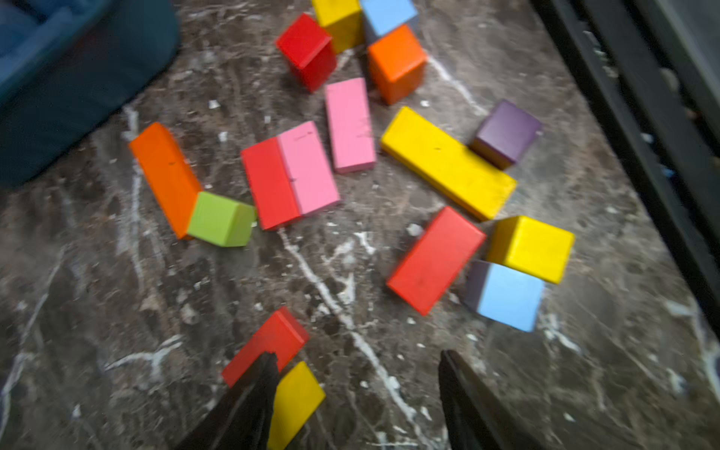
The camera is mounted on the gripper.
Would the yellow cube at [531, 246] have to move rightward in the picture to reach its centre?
No
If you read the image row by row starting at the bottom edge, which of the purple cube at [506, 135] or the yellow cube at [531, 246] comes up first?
The yellow cube
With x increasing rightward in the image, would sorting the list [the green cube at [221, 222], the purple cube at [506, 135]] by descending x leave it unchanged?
No
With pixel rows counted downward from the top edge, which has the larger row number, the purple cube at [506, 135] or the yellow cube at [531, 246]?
The yellow cube
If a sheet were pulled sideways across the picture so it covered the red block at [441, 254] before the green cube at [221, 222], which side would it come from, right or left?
Right
